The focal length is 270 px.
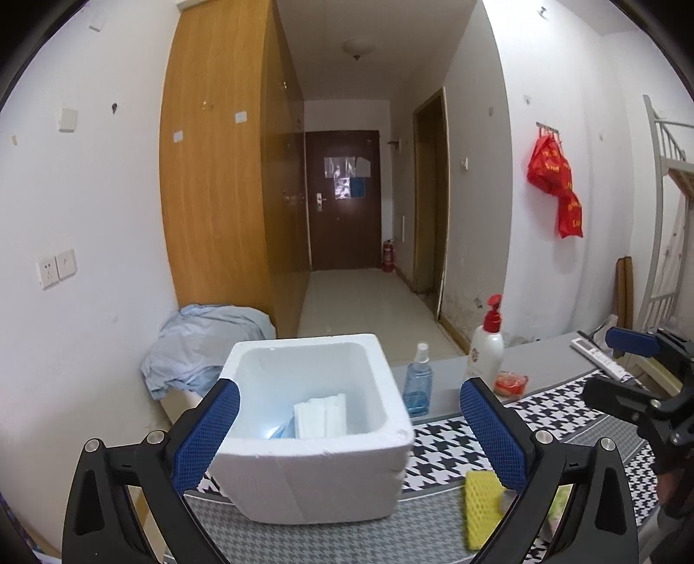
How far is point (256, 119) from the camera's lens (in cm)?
100.6

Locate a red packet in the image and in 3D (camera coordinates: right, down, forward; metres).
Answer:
[511,381], at (0.299, 0.146, 0.411)

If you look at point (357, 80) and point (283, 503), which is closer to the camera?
point (283, 503)

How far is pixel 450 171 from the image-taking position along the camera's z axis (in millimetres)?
1785

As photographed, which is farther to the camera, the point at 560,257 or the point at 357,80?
the point at 357,80

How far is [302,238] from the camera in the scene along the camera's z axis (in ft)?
9.457

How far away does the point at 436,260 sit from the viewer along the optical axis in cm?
265.7

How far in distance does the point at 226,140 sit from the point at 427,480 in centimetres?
144.2

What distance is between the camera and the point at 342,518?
0.223 metres

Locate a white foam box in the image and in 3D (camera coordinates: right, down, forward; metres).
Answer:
(312, 450), at (-0.027, 0.108, 0.171)

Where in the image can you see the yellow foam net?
(481,500)

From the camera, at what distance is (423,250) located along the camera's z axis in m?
2.785

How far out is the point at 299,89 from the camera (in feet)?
7.972

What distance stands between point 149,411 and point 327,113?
12.689 ft

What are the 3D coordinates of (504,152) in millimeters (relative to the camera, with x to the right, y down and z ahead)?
(842, -811, 1104)

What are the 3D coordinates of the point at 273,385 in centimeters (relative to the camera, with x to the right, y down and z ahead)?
(-9.8, 10.8, 32.4)

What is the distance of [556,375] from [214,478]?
622 mm

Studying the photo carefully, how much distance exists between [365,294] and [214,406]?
2910 millimetres

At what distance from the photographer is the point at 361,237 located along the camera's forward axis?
12.401 ft

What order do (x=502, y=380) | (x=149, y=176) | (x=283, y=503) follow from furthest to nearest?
(x=149, y=176) > (x=502, y=380) > (x=283, y=503)
